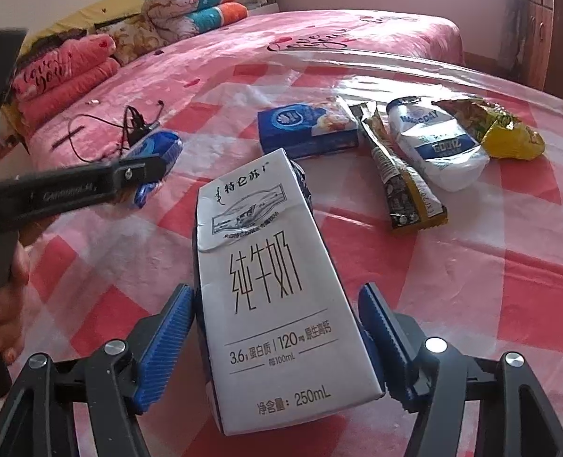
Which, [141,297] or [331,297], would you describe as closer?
[331,297]

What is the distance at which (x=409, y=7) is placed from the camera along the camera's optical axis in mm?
1706

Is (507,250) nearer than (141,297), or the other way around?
(507,250)

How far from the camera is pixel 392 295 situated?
0.446ft

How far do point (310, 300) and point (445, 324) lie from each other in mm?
76

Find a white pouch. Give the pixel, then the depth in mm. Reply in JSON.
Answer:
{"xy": [438, 148], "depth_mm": 167}

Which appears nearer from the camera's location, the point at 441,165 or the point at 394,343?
the point at 394,343

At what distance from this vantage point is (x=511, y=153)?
0.17 m

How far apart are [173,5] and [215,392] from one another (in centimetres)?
201.6

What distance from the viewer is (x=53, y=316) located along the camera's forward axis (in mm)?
164

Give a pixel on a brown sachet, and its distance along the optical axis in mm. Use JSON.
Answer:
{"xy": [405, 185], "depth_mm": 154}

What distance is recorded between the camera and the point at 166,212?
0.21 metres

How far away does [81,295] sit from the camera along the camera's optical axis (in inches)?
6.80

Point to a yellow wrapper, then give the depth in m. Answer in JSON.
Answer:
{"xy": [504, 129], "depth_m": 0.164}

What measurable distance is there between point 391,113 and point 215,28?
1.95m

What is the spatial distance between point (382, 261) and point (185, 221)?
0.440 feet

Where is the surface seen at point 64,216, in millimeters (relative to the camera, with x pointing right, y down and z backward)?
(-224, -10, -240)

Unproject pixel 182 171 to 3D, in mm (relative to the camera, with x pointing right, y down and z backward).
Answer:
(-86, -49, -239)

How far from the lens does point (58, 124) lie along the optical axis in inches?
37.25

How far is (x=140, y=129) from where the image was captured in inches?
13.97

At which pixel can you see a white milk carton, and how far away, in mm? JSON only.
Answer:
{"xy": [273, 280], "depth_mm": 105}
